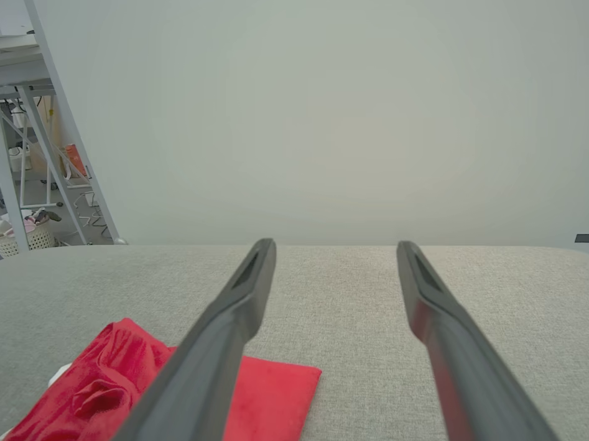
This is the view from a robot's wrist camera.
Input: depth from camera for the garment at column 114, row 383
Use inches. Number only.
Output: 9.1
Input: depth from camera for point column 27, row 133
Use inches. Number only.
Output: 91.1
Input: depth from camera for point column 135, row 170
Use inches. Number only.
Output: 31.6
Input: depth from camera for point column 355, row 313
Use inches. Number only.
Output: 13.0
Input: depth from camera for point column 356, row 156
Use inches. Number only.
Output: 24.7
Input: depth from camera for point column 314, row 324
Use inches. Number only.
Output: 12.7
